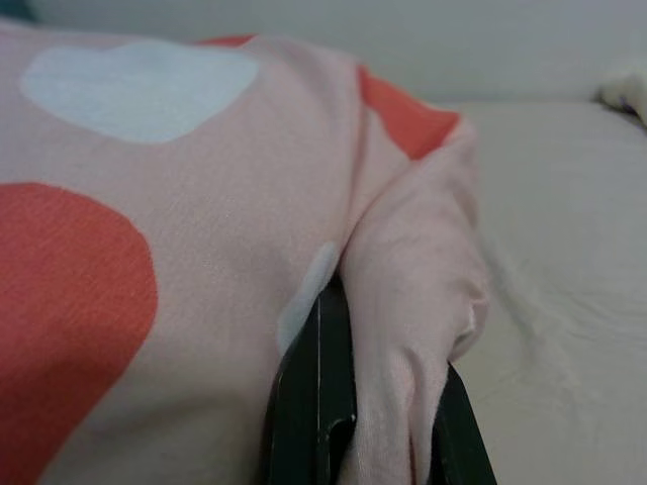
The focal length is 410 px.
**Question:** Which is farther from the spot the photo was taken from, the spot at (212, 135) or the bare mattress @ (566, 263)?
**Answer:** The bare mattress @ (566, 263).

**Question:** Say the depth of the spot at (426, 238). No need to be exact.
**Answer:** 9 cm.

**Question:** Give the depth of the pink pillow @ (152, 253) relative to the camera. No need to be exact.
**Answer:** 7 cm.

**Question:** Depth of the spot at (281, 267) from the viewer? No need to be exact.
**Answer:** 8 cm.

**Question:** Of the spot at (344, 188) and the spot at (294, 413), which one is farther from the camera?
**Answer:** The spot at (344, 188).

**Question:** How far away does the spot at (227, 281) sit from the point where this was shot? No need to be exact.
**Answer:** 7 cm.

